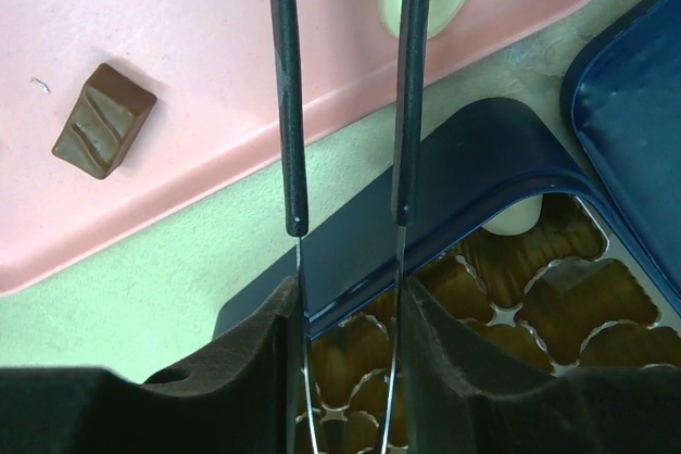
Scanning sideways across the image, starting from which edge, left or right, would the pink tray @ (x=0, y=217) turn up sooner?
left
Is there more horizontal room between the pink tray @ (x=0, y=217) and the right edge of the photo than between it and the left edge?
yes
